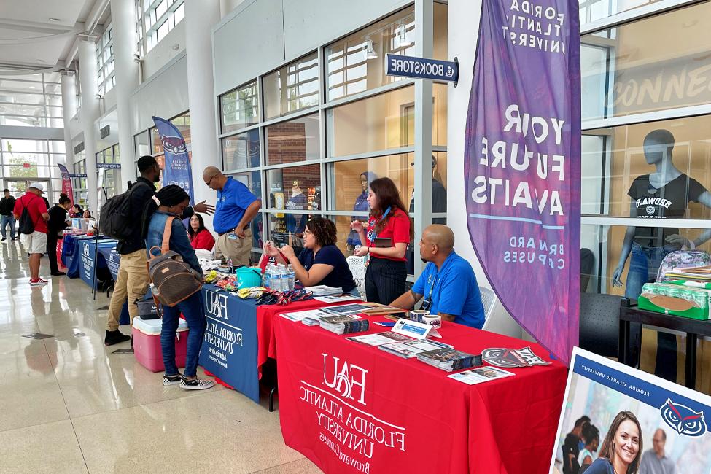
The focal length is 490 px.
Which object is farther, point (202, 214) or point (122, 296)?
point (202, 214)

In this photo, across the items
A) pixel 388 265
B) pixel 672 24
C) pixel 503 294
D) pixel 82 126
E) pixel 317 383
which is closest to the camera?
pixel 503 294

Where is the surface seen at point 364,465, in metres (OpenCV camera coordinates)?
(0.04, 0.94, 2.04)

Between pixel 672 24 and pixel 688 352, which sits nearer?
pixel 688 352

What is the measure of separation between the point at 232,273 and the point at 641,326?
2.89 metres

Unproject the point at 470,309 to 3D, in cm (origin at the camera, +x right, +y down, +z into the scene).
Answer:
(61, 38, 261)

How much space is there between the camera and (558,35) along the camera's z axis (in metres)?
1.72

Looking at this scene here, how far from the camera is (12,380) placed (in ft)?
12.6

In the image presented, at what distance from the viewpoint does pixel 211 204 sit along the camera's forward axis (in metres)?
7.88

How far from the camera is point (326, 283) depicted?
3.49 metres

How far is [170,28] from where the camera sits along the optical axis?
1085 cm

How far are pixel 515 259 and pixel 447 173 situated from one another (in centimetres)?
214

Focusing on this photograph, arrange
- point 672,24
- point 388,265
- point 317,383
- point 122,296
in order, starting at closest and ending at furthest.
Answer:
point 317,383
point 672,24
point 388,265
point 122,296

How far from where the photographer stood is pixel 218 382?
3.62 metres

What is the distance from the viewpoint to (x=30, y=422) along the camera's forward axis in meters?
3.06

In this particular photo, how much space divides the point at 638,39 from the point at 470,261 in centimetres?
168

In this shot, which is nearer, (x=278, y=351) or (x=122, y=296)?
(x=278, y=351)

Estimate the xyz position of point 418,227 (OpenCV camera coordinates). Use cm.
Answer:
(52, -8, 409)

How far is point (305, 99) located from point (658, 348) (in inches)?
173

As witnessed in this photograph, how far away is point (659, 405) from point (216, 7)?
8249mm

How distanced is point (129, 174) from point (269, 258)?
10.6 metres

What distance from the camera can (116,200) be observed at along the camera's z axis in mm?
4109

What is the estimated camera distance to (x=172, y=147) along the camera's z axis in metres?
6.82
